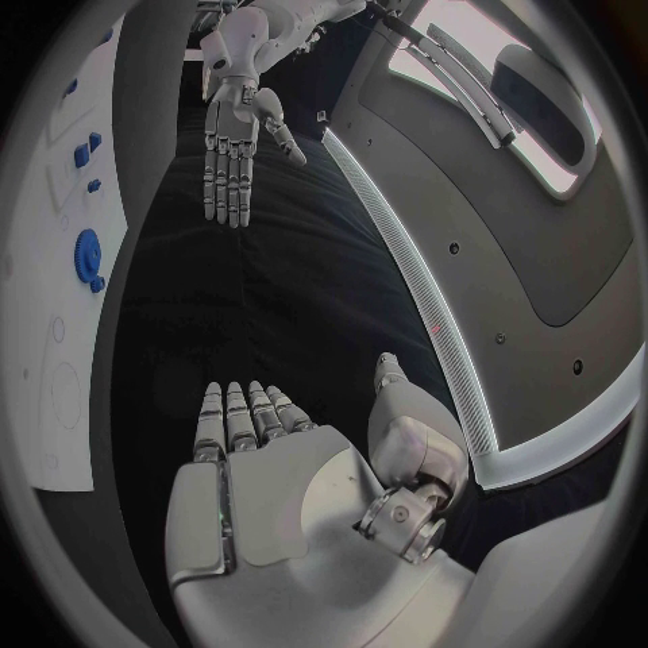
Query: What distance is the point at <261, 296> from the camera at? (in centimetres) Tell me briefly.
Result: Roughly 72.8 centimeters from the viewpoint.
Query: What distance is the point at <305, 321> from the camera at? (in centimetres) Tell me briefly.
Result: Roughly 78.0 centimeters from the viewpoint.
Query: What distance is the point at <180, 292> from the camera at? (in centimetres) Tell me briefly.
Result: Roughly 55.3 centimeters from the viewpoint.
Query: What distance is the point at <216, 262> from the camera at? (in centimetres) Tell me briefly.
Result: Roughly 68.4 centimeters from the viewpoint.
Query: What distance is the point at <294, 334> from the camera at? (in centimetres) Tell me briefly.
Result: Roughly 73.0 centimeters from the viewpoint.
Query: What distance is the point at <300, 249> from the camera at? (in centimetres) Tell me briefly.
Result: Roughly 95.7 centimeters from the viewpoint.
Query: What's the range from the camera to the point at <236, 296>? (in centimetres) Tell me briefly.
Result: 67.4 centimeters.
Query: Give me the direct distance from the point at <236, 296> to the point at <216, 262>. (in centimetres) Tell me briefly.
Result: Just about 16.6 centimeters.
